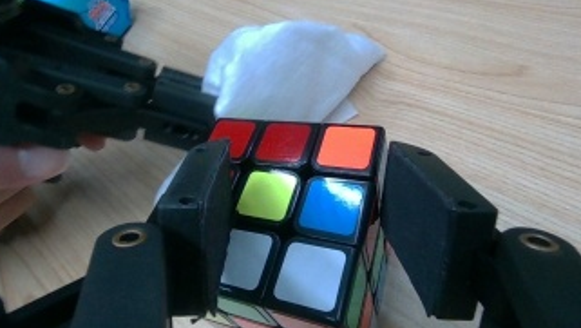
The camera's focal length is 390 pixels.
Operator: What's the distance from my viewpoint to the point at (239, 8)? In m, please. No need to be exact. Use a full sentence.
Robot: Relative to the camera, the point at (239, 8) sits at a depth of 0.29 m.
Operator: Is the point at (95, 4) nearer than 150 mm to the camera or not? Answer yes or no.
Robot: No.
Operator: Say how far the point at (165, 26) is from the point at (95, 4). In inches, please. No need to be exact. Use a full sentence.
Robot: distance from the point at (165, 26) to the point at (95, 4) is roughly 2 in
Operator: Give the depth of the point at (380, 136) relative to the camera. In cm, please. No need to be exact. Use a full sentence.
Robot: Seen from the camera, the point at (380, 136) lies at a depth of 11 cm.
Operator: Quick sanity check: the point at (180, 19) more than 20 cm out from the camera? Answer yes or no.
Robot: Yes.
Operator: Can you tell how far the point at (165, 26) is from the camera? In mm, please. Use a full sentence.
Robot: In camera coordinates, the point at (165, 26) has a depth of 301 mm.
